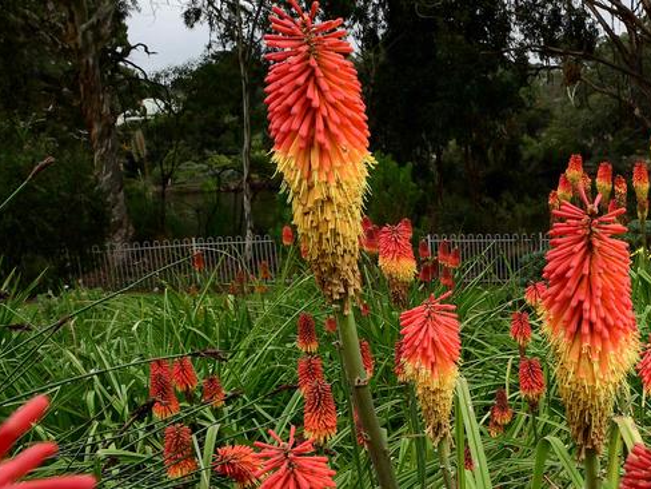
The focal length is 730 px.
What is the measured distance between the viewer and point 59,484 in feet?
1.27

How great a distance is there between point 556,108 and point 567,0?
65.8ft

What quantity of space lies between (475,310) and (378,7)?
17319 millimetres

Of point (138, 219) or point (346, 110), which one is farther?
point (138, 219)

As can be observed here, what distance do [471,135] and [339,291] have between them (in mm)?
20709

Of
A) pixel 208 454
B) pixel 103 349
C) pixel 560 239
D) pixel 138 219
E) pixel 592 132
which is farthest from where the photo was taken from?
pixel 592 132

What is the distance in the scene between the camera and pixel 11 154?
12811 mm

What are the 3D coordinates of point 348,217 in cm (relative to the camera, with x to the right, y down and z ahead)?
(5, -6, 153)

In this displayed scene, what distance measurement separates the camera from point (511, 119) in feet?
76.9

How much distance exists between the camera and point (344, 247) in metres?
1.52

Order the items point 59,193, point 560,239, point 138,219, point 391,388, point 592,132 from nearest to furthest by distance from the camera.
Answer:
point 560,239 → point 391,388 → point 59,193 → point 138,219 → point 592,132

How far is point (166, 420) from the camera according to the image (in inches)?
99.0

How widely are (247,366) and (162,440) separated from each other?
923mm

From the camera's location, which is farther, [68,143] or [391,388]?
[68,143]

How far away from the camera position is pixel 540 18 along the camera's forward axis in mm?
19083

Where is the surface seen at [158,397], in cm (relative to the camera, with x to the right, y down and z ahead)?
(-61, 56, 262)

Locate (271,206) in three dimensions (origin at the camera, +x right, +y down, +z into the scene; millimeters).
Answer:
(-1895, -1331, 25371)

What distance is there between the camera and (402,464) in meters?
2.95

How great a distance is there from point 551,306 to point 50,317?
19.3ft

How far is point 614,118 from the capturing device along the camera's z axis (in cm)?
2696

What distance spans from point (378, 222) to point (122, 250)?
20.5ft

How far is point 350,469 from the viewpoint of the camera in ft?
9.83

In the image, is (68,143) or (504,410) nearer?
(504,410)
